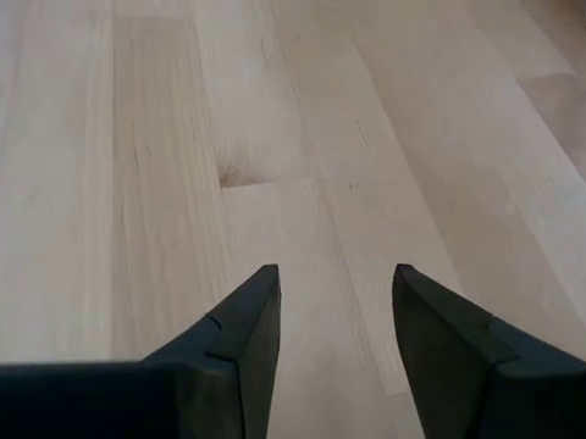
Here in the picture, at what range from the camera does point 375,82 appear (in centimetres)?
22.7

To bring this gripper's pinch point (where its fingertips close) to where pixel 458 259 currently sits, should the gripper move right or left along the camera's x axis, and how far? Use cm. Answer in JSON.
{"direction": "right", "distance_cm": 6.0}

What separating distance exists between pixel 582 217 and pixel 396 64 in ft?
0.43

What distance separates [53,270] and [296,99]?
140 mm

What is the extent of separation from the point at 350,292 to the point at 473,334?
9.5 cm

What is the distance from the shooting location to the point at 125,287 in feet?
0.51

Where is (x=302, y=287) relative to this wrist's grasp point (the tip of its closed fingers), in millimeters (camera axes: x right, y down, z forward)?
(-9, 9, 53)

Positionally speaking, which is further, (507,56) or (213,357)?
(507,56)

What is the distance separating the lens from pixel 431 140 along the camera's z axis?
20.8 cm

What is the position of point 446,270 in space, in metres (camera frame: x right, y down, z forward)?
(0.067, 0.022, 0.171)

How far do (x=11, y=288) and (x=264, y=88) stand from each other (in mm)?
148

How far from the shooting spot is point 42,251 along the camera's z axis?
0.16 metres

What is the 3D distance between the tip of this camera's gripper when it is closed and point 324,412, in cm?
5.8

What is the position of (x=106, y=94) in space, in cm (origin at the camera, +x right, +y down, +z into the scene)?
(-9.5, -6.4, 20.4)

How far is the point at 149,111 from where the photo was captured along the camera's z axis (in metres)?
0.20

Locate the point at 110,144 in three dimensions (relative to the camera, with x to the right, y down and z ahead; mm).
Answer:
(-86, -35, 188)

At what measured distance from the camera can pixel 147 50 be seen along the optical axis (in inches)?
8.77

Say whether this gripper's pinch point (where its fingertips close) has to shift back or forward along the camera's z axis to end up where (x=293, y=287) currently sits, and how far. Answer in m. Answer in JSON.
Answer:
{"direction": "forward", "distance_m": 0.052}

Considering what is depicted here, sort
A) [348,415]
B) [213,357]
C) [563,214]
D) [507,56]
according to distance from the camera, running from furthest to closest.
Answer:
1. [507,56]
2. [563,214]
3. [348,415]
4. [213,357]

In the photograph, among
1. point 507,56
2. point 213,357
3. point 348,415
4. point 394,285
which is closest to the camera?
point 213,357

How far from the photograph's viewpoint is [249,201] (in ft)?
0.59

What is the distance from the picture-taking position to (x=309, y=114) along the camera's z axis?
0.688ft

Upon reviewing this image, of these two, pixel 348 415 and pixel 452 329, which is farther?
pixel 348 415

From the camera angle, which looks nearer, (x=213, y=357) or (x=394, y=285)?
(x=213, y=357)

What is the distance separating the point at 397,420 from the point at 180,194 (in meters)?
0.13

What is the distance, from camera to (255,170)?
18.8cm

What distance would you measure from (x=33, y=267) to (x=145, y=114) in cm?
8.8
